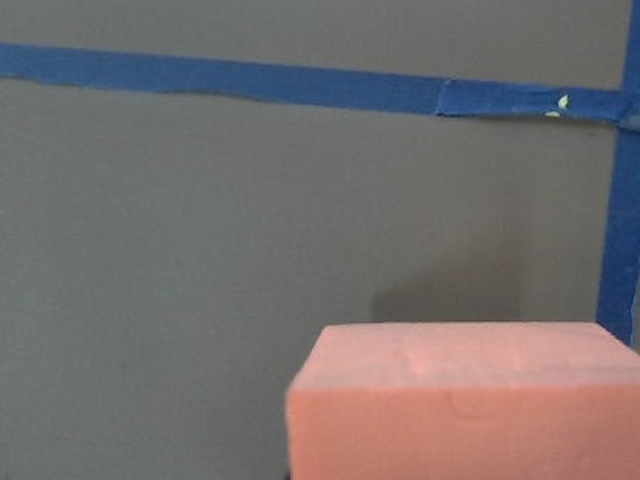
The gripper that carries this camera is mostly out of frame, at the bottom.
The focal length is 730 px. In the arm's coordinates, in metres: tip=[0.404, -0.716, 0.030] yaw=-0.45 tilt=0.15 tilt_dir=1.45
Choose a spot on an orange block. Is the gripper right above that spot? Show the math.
Orange block: pixel (477, 450)
Going straight down, the gripper lands at: (466, 471)
Gap right in the image ≈ 0.002 m
Gap up in the image ≈ 0.015 m
Image right, in the arm's axes = (cos(yaw), sin(yaw)) = (cos(-0.45), sin(-0.45)) = (0.900, -0.435)
Image up, in the arm's axes = (-sin(yaw), cos(yaw)) = (0.435, 0.900)
Move = gap right × image right + gap up × image up = 0.002 × (0.900, -0.435) + 0.015 × (0.435, 0.900) = (0.008, 0.013) m
Goal = tip + move = (0.404, -0.716) + (0.008, 0.013) = (0.412, -0.703) m
Distance to move = √(0.008² + 0.013²) = 0.015 m
Lined up (within 0.02 m)? 0.015 < 0.02, so yes
